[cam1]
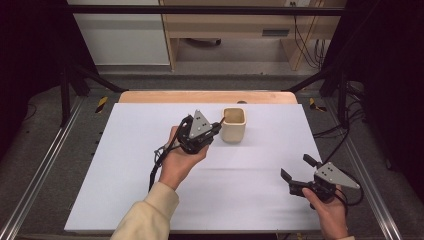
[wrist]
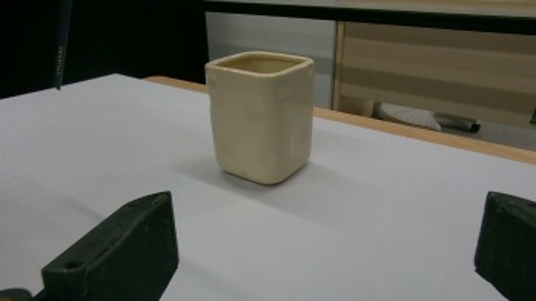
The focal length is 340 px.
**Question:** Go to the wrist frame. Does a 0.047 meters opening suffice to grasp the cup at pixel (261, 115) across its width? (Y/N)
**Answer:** N

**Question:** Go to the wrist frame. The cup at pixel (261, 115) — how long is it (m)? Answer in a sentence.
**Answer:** A ruler laid along the cup at pixel (261, 115) would read about 0.134 meters.

